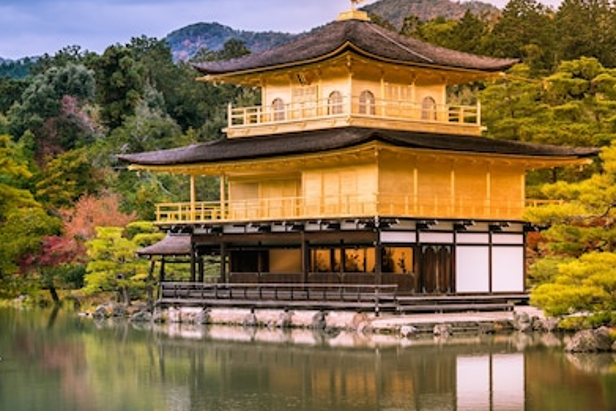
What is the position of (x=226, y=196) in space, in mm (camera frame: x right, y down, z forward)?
(-3586, -414, 51940)

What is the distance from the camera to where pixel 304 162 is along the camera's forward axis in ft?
122

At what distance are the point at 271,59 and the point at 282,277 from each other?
7.45 metres

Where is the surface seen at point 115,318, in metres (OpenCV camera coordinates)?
(-6.21, 3.66, 38.26)

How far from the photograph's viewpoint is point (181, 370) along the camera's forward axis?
73.1 feet

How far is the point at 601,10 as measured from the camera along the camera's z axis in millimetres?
61730

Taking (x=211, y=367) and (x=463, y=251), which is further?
(x=463, y=251)

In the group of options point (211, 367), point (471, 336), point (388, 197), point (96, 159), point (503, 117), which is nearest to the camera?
point (211, 367)

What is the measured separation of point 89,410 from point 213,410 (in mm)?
1786

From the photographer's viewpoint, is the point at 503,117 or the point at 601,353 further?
the point at 503,117

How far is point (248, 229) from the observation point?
124ft

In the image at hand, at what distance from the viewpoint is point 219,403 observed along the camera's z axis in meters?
17.6

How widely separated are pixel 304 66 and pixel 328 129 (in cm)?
232

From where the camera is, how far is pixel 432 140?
35804 millimetres

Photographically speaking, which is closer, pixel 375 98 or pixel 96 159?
pixel 375 98

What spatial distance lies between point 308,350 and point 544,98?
2533 cm

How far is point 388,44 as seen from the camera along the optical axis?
127ft

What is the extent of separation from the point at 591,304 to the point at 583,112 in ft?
84.0

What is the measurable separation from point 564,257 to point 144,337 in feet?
38.2

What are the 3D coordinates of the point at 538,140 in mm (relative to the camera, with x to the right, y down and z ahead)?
(8497, -2386, 43980)

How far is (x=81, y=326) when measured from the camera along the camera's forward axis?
34.9 metres

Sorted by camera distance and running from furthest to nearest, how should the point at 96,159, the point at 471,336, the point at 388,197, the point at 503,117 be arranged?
the point at 96,159
the point at 503,117
the point at 388,197
the point at 471,336

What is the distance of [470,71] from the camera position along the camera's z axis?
39.8 meters
